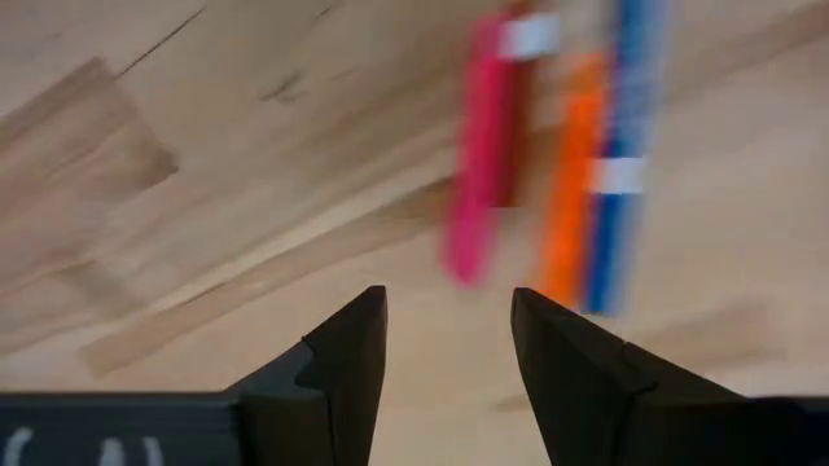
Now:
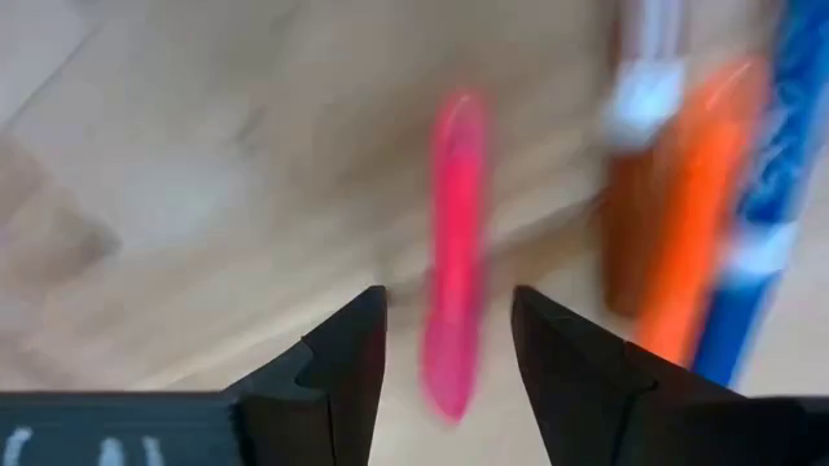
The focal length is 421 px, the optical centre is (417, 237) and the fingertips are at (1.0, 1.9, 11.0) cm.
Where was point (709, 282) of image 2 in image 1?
[591, 196]
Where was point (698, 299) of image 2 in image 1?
[585, 211]
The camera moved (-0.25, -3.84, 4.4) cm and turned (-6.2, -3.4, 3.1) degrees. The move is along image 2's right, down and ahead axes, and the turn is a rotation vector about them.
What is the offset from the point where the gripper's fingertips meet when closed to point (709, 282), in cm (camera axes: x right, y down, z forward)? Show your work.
In image 1: (591, 196)
Lens distortion: small
With the camera's turn undone = (591, 196) rotated by (6.2, 3.4, -3.1) degrees = (621, 137)
Disparity in y = 137 − 282 = -145 px
Pixels from centre = 137 − 237 = -100 px
Depth = (focal length × move down − pixels from centre × move ahead) / disparity = (421 × (-3.84) − (-100) × 4.4) / (-145) = (-1616.64 − (-440)) / (-145) = -1176.64 / (-145) = 8.1 cm
Right of the camera = (x − centre x) × depth / focal length = (709 − 417) × 8.1 / 421 = 5.6 cm
Down from the camera = (y − centre y) × depth / focal length = (282 − 237) × 8.1 / 421 = 0.9 cm
From the fingertips = (right, down, depth) − fingertips = (5.6, 0.9, 8.1) − (1.0, 1.9, 11.0) = (4.6, -1.0, -2.9) cm
Would the fingertips close on that exact spot? no
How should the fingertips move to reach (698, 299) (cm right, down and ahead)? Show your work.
In image 1: (585, 211)
Lens distortion: small
With the camera's turn undone = (585, 211) rotated by (6.2, 3.4, -3.1) degrees = (614, 153)
Disparity in y = 153 − 299 = -146 px
Pixels from centre = 153 − 237 = -84 px
Depth = (focal length × move down − pixels from centre × move ahead) / disparity = (421 × (-3.84) − (-84) × 4.4) / (-146) = (-1616.64 − (-369.6)) / (-146) = -1247.04 / (-146) = 8.5 cm
Right of the camera = (x − centre x) × depth / focal length = (698 − 417) × 8.5 / 421 = 5.7 cm
Down from the camera = (y − centre y) × depth / focal length = (299 − 237) × 8.5 / 421 = 1.3 cm
From the fingertips = (right, down, depth) − fingertips = (5.7, 1.3, 8.5) − (1.0, 1.9, 11.0) = (4.7, -0.6, -2.5) cm
Would the fingertips close on that exact spot? maybe
